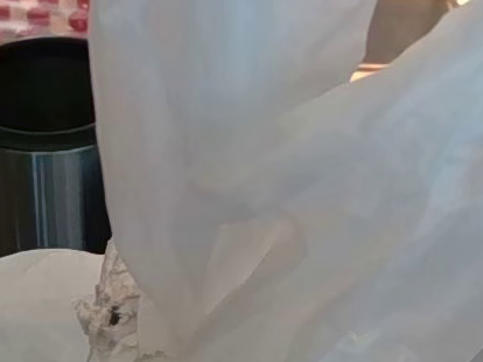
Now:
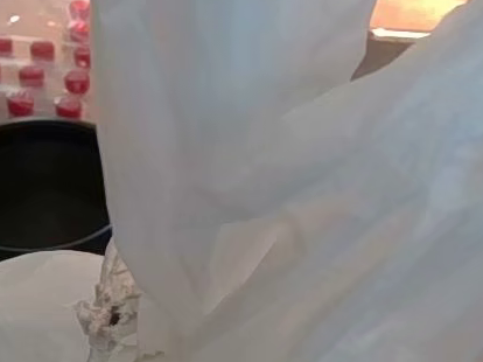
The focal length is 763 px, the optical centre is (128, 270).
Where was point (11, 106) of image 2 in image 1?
[19, 42]
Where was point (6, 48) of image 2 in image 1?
out of view
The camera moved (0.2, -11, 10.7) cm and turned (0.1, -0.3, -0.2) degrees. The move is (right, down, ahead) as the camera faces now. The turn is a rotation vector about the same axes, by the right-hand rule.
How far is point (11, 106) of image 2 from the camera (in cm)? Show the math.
In image 1: (19, 42)
Lens distortion: small
Corrected for the turn = (19, 42) rotated by (-0.1, 0.3, 0.2) degrees = (24, 43)
Shift in y = 43 - 106 = -63 px
Pixels from centre = 43 - 270 = -227 px
Depth = (focal length · move down - pixels from centre · move ahead) / shift = (763 · (-11) - (-227) · 10.7) / (-63) = (-8393 - (-2428.9)) / (-63) = -5964.1 / (-63) = 94.7 cm
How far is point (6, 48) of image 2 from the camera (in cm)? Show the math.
In image 1: out of view, so can't triangulate
Estimated depth ≈ 102.5 cm
